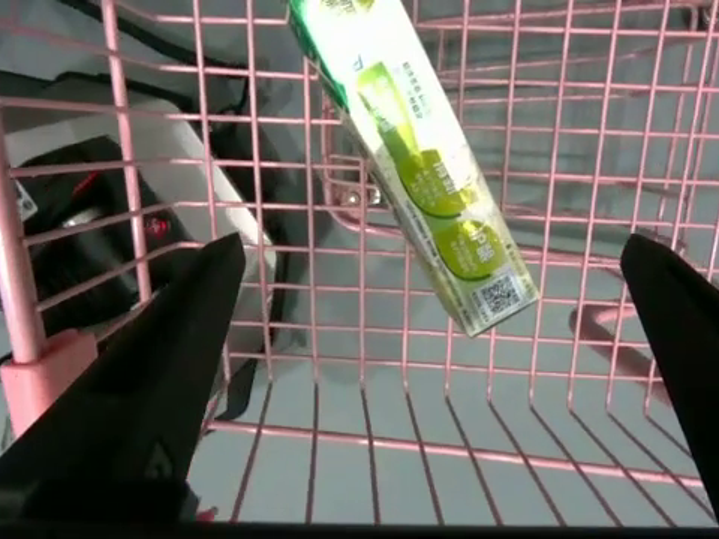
I want to know how far the point at column 409, row 509 is from the camera.
Answer:
40.9 inches
Compare the point at column 430, row 90 with the point at column 86, row 210: which one is closer to the camera?
Answer:
the point at column 430, row 90
distance from the point at column 23, row 413 to the point at column 581, row 159?
Answer:
32.9 inches
